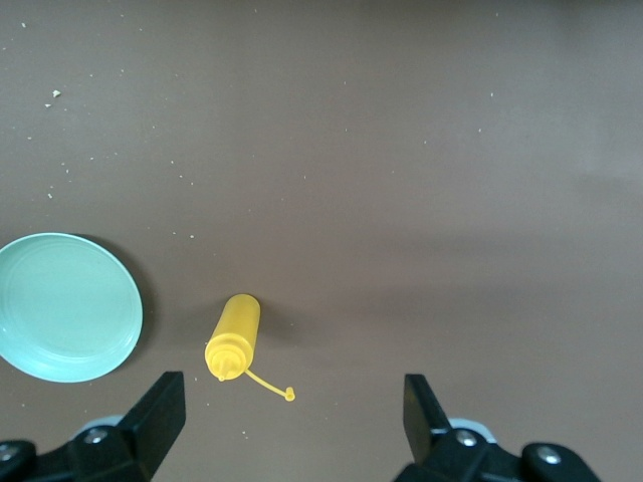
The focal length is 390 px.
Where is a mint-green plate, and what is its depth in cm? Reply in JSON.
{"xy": [70, 298], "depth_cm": 50.1}
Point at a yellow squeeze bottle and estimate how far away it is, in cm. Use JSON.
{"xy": [231, 345], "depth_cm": 38.2}
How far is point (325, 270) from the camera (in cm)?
51.8
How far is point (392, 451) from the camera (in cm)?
58.2
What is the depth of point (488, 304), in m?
0.544
